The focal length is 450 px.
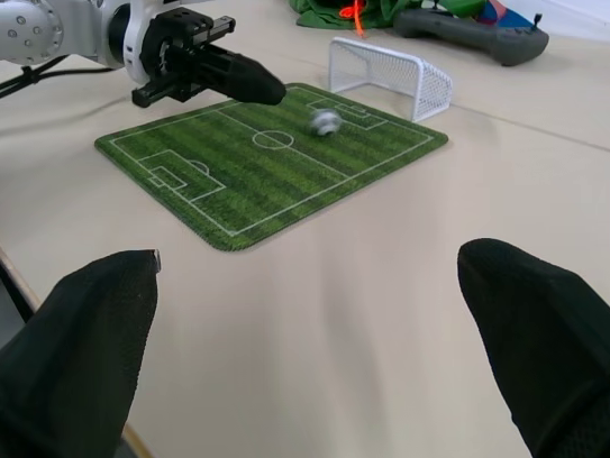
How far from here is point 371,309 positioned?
218 mm

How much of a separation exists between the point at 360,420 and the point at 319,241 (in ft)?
0.371

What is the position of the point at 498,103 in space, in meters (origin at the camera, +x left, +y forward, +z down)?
(-0.195, 0.453, -0.127)

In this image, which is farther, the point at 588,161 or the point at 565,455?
the point at 588,161

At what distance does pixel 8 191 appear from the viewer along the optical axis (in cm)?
30.1

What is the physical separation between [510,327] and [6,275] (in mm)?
259

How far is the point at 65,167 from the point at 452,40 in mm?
531

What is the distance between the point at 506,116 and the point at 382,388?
0.337 meters

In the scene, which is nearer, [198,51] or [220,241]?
[220,241]

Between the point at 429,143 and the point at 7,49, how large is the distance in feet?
1.102

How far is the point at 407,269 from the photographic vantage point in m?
0.242

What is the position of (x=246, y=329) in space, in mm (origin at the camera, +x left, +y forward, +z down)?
(27, 206, 47)

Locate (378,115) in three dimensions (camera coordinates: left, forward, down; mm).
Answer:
(-68, 417, -107)

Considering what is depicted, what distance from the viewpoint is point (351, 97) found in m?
0.459

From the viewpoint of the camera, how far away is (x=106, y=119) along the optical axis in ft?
1.319

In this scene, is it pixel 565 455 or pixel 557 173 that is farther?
pixel 557 173

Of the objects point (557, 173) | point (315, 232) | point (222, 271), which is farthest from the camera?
point (557, 173)

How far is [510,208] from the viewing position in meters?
0.294

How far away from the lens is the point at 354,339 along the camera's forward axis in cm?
20.3

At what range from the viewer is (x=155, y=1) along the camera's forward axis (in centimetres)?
32.5

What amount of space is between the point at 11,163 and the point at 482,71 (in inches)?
20.01

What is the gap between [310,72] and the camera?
525 millimetres

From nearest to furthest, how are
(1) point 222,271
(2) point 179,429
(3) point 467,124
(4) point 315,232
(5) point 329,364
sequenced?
(2) point 179,429 < (5) point 329,364 < (1) point 222,271 < (4) point 315,232 < (3) point 467,124
